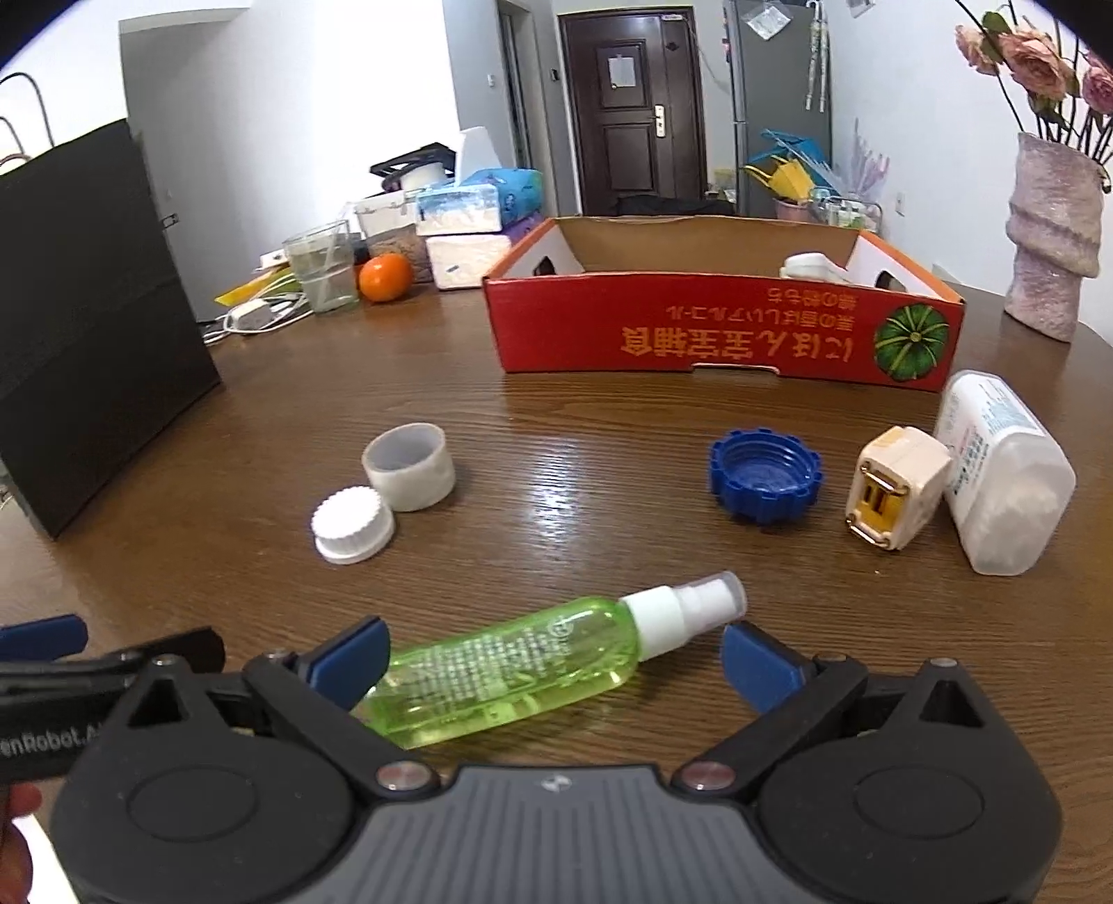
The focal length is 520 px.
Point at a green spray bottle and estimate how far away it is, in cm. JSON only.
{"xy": [535, 663], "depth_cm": 14.7}
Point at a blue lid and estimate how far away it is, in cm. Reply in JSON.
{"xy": [763, 475], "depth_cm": 22.6}
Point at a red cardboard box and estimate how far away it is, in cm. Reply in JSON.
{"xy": [589, 293], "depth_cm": 30.5}
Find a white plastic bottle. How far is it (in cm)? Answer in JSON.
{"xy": [1002, 526], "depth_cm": 16.1}
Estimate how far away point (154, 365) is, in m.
0.375
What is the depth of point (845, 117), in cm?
174.0
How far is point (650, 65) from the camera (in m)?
3.222
